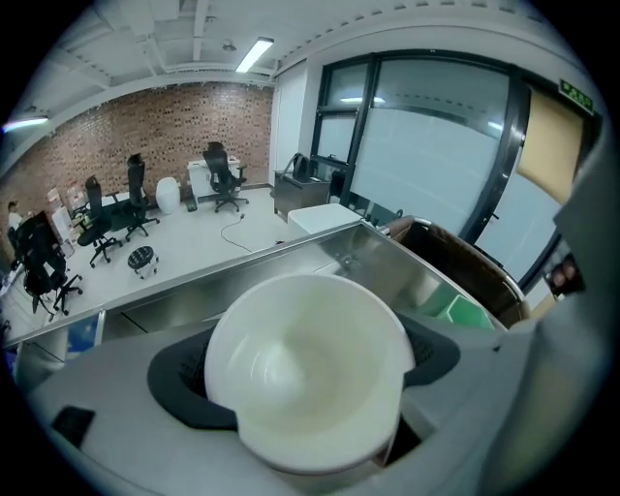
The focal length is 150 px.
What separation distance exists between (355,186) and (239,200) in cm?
211.2

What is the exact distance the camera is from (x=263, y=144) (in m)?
2.951

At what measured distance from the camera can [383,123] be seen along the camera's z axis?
141.4 centimetres

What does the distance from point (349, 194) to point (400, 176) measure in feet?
2.804

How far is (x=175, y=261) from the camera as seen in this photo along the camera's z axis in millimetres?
1428

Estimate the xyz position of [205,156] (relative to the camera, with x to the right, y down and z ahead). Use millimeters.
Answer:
(-1667, -1407, 1803)

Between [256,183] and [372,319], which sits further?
[256,183]

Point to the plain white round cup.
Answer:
(303, 359)

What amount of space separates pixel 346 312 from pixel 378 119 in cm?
229.8

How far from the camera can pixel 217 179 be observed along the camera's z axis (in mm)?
2097

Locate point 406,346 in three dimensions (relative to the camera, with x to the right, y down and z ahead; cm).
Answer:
(5.4, 5.7, 6.4)

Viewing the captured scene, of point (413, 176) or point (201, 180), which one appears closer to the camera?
point (413, 176)

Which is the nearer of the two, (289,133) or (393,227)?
(393,227)

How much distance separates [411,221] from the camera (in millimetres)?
361

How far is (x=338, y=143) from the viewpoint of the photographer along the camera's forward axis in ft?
6.703

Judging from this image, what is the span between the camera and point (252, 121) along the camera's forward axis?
2499 millimetres

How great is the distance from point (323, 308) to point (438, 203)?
1898mm

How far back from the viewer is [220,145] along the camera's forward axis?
1733 millimetres
